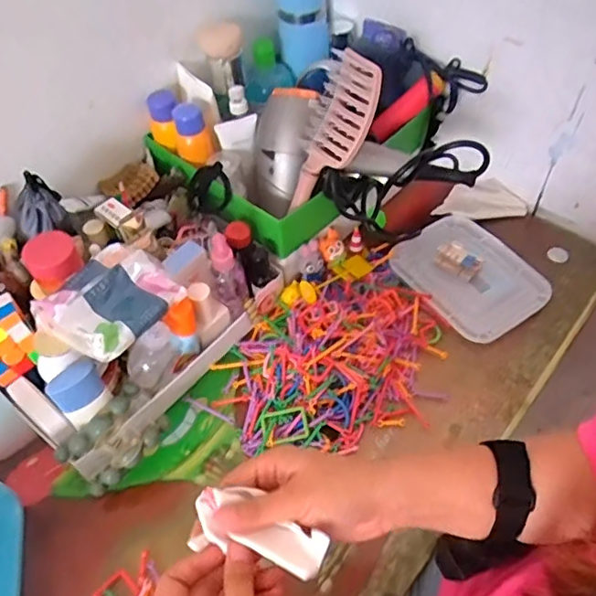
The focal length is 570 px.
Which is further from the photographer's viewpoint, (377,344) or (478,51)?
(478,51)

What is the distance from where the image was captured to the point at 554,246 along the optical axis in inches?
28.03

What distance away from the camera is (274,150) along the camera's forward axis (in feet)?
2.079

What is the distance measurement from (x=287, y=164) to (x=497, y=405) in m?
0.342

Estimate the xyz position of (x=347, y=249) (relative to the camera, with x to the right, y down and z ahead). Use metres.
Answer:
(0.063, -0.061, 0.715)

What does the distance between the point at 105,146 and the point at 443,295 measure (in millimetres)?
433

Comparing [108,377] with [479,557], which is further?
[108,377]

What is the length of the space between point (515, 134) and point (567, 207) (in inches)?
4.35

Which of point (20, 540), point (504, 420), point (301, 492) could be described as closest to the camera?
point (301, 492)

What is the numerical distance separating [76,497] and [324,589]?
257 millimetres

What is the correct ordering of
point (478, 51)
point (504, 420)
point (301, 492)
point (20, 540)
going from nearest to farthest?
point (301, 492)
point (20, 540)
point (504, 420)
point (478, 51)

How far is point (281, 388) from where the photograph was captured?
59.7 cm

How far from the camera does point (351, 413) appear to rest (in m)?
0.578

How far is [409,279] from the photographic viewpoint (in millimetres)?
691

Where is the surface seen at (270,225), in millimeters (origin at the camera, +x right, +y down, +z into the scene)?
(-31, -80, 626)

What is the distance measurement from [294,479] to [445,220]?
454mm

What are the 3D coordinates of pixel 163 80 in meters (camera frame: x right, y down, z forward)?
(-0.160, -0.258, 0.676)

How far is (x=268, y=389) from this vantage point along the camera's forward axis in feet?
1.964

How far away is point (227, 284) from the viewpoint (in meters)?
0.610

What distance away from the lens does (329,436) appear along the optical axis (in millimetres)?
569

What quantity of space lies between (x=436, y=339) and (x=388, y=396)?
0.299 ft

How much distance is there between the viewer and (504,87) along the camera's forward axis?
66.2cm

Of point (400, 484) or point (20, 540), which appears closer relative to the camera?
point (400, 484)
